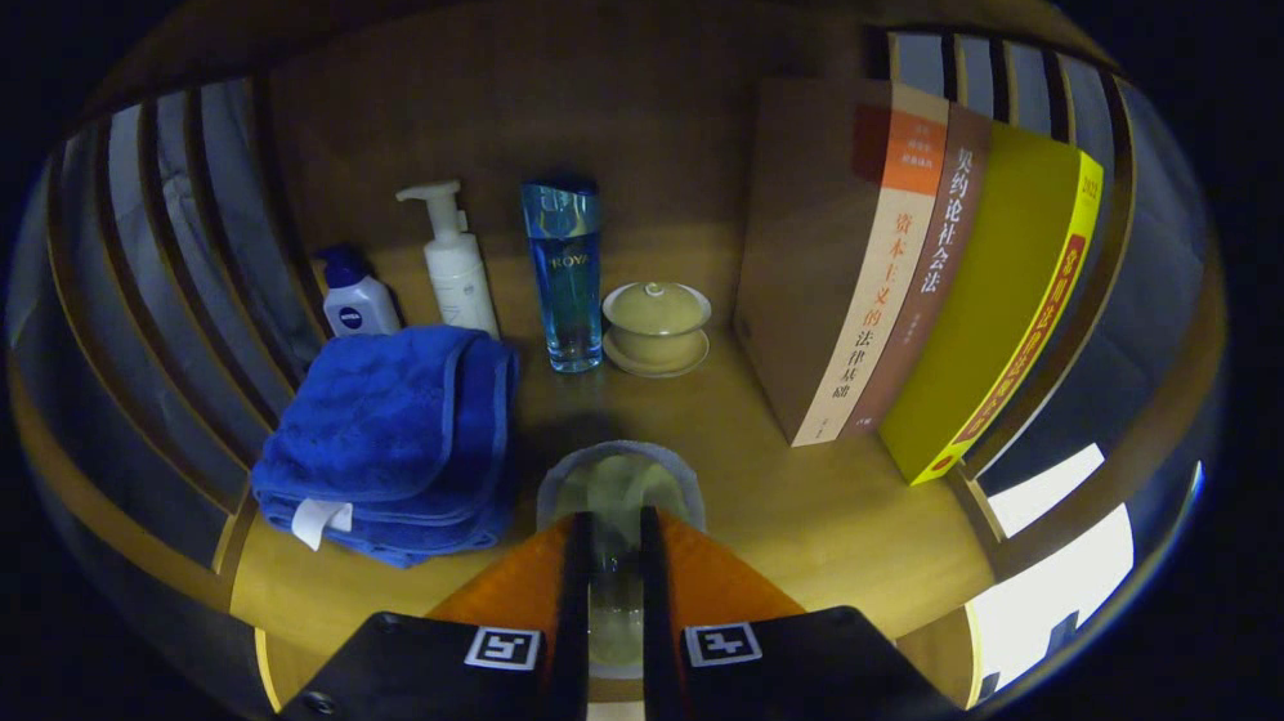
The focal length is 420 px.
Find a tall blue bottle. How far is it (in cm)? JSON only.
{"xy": [560, 198], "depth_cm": 25.8}
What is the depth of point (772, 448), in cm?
28.8
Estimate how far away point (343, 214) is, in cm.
30.2
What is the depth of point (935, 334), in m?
0.216
